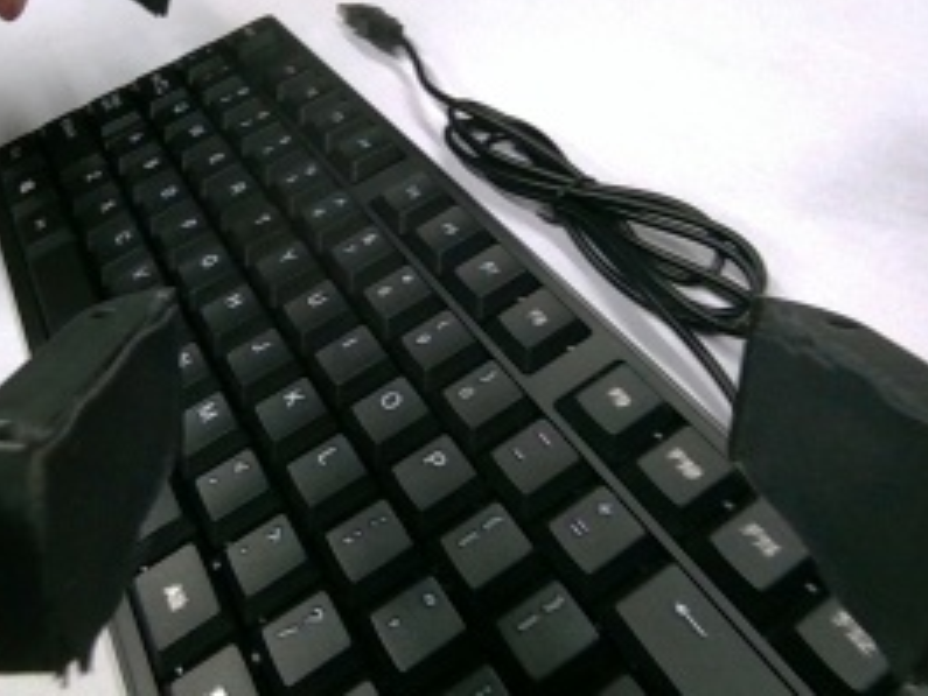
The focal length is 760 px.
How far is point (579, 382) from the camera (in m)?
0.17
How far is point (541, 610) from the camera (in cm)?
13.8
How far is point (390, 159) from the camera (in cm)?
23.4
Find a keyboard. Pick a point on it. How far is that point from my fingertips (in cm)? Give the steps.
Where the fingertips would meet: pixel (441, 321), depth ≈ 11.2 cm
Keyboard: pixel (460, 515), depth ≈ 15.6 cm
Forward = object depth - fingertip depth = 15.6 - 11.2 = 4.4 cm
Right of the fingertips ≈ 0.7 cm
Down from the fingertips ≈ 4.2 cm
Distance = √(forward² + right² + down²) = √(4.4² + 0.7² + 4.2²) = 6.1 cm
